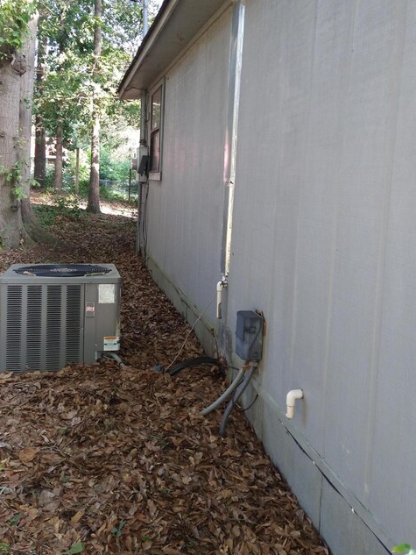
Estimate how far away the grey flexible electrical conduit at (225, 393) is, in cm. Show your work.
Edge pixels: (246, 368), (202, 416)
True size ≈ 39.4 cm
Size in pixels = √((246 − 202)² + (416 − 368)²) = 65 px
Focal length ≈ 520 px
Depth = focal length × true size ÷ size in pixels = 520 × 39.4 ÷ 65 = 315.2 cm
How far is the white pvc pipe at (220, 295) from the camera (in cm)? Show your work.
Edge pixels: (224, 278), (217, 319)
True size ≈ 31.5 cm
Size in pixels = √((224 − 217)² + (319 − 278)²) = 42 px
Depth = focal length × true size ÷ size in pixels = 520 × 31.5 ÷ 42 = 390.0 cm
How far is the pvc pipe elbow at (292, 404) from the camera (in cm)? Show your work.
Edge pixels: (300, 389), (285, 417)
True size ≈ 15.3 cm
Size in pixels = √((300 − 285)² + (417 − 389)²) = 32 px
Depth = focal length × true size ÷ size in pixels = 520 × 15.3 ÷ 32 = 248.6 cm
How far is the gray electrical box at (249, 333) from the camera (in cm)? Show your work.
Edge pixels: (250, 310), (248, 363)
True size ≈ 31.5 cm
Size in pixels = √((250 − 248)² + (363 − 310)²) = 53 px
Depth = focal length × true size ÷ size in pixels = 520 × 31.5 ÷ 53 = 309.1 cm
